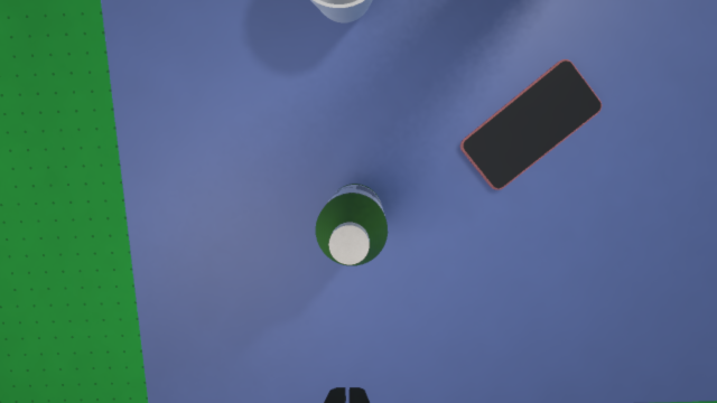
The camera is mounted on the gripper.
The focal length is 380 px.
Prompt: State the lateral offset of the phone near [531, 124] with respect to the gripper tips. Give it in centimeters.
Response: right: 19.9

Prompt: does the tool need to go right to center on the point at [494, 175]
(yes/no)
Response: Yes.

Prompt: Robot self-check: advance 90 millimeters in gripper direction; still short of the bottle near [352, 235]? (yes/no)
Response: Yes.

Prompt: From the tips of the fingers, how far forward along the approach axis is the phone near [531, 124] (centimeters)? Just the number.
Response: 33.5

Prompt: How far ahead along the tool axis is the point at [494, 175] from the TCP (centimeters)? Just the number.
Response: 33.5

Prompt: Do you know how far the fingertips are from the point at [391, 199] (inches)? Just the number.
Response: 13.7

